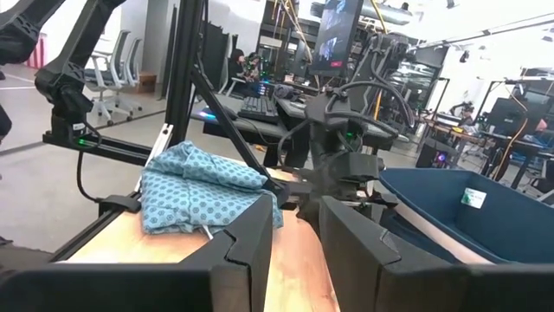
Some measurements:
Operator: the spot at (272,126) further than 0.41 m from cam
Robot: Yes
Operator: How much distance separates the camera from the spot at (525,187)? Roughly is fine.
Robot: 376 cm
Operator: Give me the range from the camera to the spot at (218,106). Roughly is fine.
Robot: 57 cm
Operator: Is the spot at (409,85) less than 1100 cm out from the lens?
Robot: Yes
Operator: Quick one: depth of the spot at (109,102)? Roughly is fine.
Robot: 355 cm
